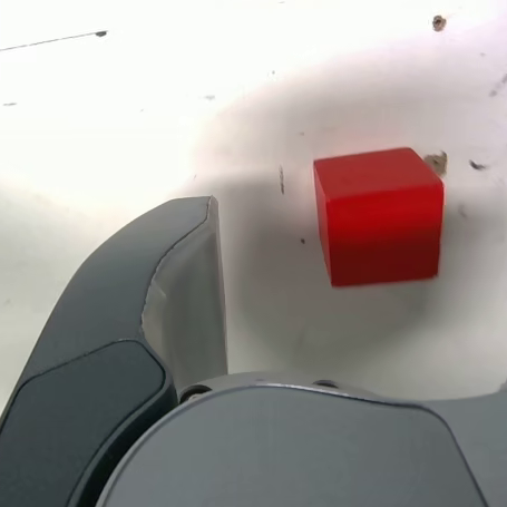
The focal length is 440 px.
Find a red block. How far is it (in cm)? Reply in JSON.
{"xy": [379, 198], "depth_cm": 15.2}
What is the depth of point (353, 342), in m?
0.236
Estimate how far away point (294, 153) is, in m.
0.186
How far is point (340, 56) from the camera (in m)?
0.166
